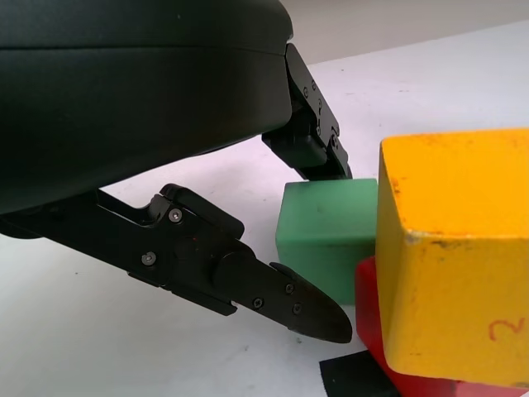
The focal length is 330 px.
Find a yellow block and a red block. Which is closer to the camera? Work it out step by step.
Yellow block: pixel (452, 227), depth ≈ 6.5 cm
Red block: pixel (410, 384), depth ≈ 12.6 cm
Compare the depths: 6.5 < 12.6
Answer: yellow block
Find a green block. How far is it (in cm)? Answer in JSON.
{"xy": [326, 231], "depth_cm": 14.8}
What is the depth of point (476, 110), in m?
0.320
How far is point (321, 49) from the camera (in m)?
0.584
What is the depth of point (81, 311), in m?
0.200
